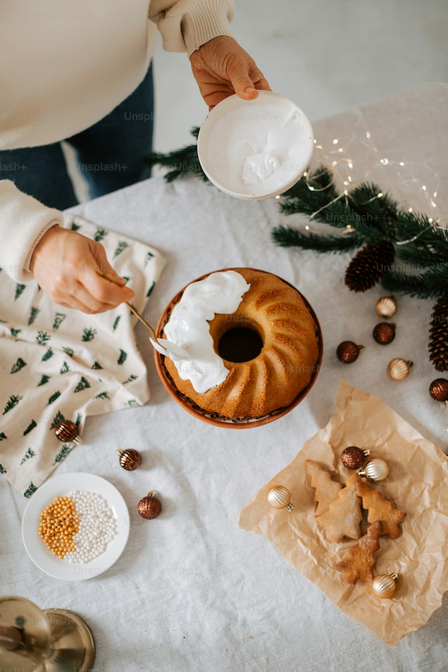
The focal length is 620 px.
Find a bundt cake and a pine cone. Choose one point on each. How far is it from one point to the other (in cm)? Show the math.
Bundt cake: at (241, 343), depth ≈ 90.6 cm
Pine cone: at (369, 266), depth ≈ 95.1 cm
Difference across the image ≈ 23.0 cm
Depth difference = 95.1 − 90.6 = 4.5 cm
Total distance = √(difference across the image² + depth difference²) = √(23.0² + 4.5²) = 23.4 cm
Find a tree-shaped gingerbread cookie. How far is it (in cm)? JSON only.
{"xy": [343, 513], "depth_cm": 85.5}
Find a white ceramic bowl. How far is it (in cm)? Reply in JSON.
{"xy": [234, 111], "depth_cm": 85.0}
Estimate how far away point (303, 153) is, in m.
0.813
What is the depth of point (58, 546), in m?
0.875
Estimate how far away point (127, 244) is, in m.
1.026
